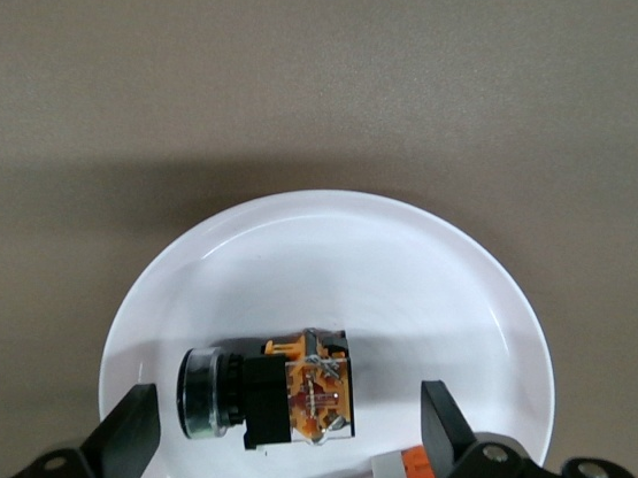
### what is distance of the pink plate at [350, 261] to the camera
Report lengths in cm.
18 cm

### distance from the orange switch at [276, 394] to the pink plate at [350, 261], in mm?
59 mm

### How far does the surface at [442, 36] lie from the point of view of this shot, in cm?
17 cm

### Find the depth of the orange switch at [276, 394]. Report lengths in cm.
17 cm

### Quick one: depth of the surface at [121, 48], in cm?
17 cm

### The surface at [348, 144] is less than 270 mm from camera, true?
Yes

